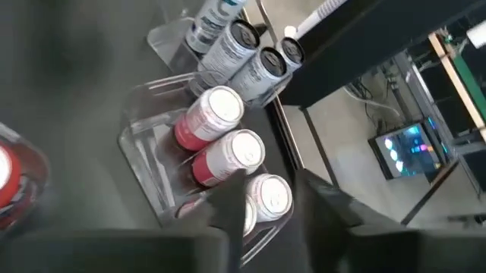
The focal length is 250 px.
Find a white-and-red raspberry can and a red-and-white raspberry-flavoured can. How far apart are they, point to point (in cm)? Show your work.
White-and-red raspberry can: at (269, 189), depth ~ 32.5 cm
Red-and-white raspberry-flavoured can: at (213, 116), depth ~ 32.6 cm
Difference in the image plane ~ 12.1 cm
Depth difference = 32.6 - 32.5 = 0.1 cm
Total distance = sqrt(difference in the image plane**2 + depth difference**2) = sqrt(12.1**2 + 0.1**2) = 12.1 cm
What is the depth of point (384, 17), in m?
1.161
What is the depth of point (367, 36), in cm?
127.0
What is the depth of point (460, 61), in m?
2.297
